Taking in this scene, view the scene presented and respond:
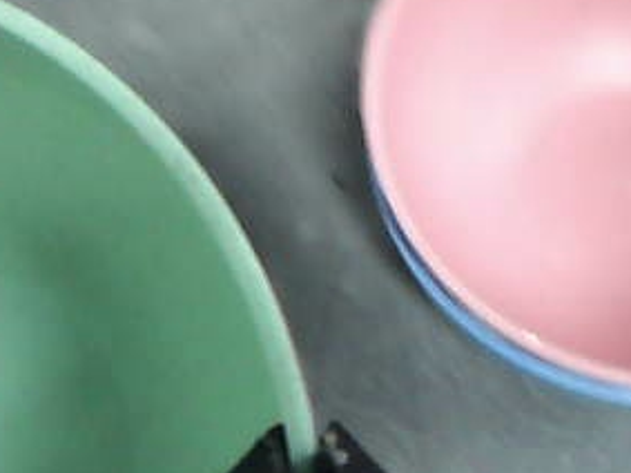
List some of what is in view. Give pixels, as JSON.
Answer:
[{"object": "thin blue crescent", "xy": [625, 393]}]

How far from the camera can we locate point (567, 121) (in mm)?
335

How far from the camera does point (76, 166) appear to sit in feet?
0.516

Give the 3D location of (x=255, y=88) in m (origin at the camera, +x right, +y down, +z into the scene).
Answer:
(-0.022, -0.054, 0.366)

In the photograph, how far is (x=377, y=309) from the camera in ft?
1.078

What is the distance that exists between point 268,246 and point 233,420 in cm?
19.1

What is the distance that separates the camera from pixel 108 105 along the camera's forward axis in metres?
0.139

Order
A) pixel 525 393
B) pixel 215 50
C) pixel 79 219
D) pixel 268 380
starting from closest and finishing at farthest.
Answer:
pixel 268 380 → pixel 79 219 → pixel 525 393 → pixel 215 50

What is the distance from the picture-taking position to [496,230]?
1.020 ft

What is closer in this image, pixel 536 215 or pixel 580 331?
pixel 580 331

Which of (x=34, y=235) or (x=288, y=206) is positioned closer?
(x=34, y=235)

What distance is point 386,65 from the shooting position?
26.4 cm

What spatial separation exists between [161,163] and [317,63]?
234 mm

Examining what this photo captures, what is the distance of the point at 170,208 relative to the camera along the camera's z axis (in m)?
0.149

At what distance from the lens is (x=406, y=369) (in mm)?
320

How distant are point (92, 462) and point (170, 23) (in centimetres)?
23.8

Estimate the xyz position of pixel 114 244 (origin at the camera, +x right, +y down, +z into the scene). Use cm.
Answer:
(-3.2, 0.1, 16.4)

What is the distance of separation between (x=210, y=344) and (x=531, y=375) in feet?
0.602
